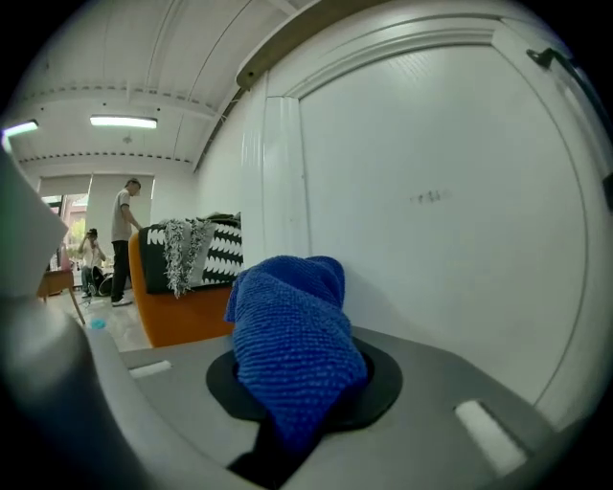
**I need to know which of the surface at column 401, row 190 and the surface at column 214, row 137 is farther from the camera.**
The surface at column 214, row 137.

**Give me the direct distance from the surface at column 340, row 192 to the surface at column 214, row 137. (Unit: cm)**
329.5 cm.

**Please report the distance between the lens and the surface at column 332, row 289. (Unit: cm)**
8.5 cm.

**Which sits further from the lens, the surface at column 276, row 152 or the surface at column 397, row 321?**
The surface at column 276, row 152.

